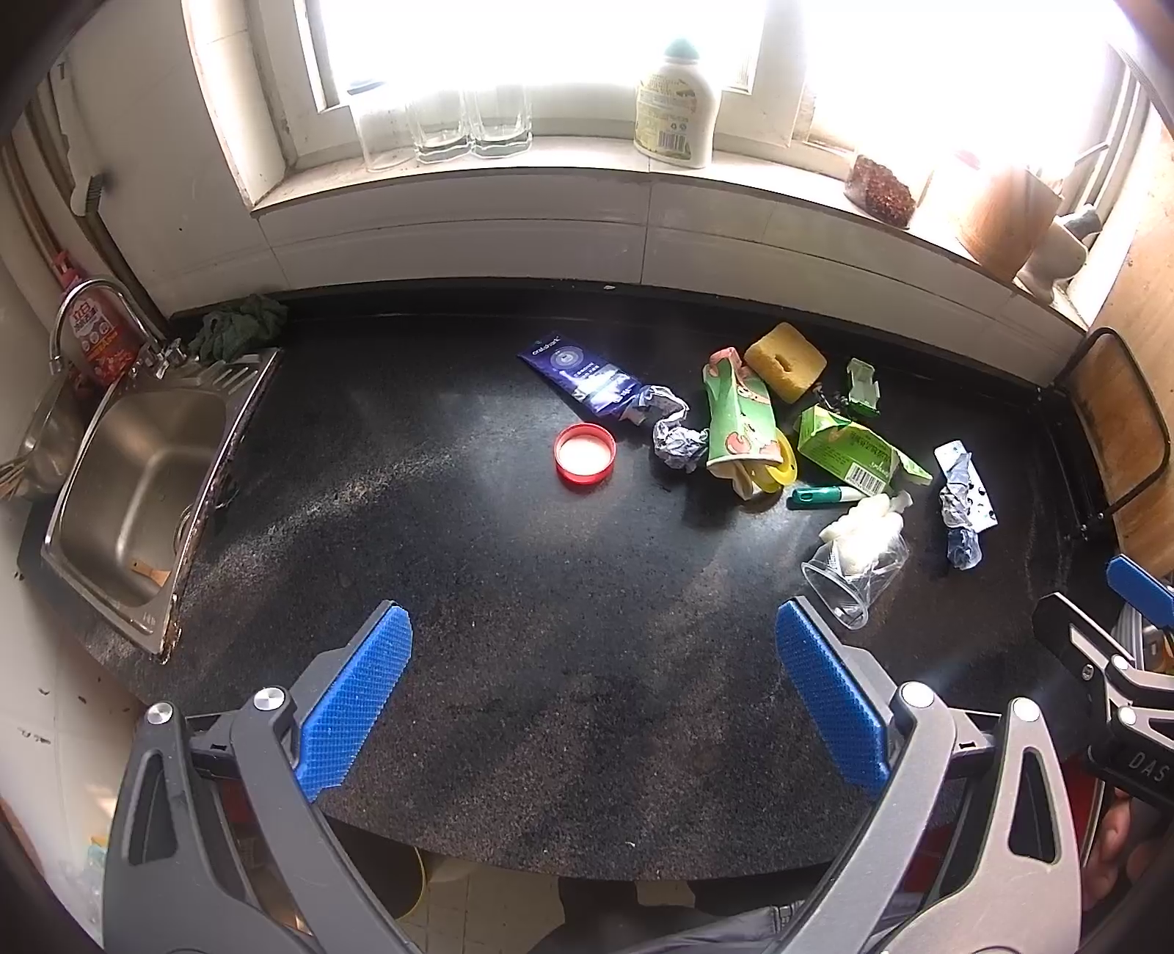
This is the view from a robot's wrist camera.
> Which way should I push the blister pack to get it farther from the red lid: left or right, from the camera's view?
right
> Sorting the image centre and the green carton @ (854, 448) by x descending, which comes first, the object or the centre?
the object
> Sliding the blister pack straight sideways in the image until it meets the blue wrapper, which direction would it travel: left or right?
left
